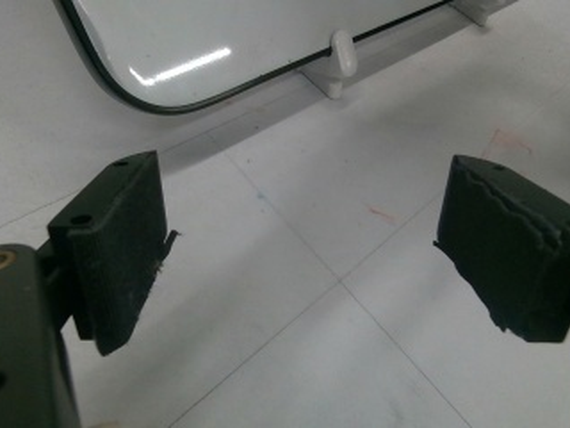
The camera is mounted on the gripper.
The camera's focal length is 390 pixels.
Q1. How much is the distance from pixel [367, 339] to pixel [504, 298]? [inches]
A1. around 2.9 inches

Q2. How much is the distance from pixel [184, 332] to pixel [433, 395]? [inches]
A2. around 3.7 inches

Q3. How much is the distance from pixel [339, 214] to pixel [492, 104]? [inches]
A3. around 5.9 inches

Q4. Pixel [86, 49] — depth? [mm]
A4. around 128 millimeters

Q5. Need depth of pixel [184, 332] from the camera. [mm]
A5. around 135 millimeters

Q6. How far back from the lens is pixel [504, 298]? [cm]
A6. around 8.3 centimeters

